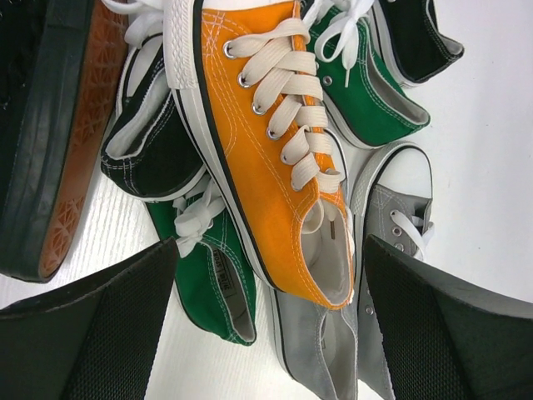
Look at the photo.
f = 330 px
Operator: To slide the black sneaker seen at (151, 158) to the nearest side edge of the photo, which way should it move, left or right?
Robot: Left
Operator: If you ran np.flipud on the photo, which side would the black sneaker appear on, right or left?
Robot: Left
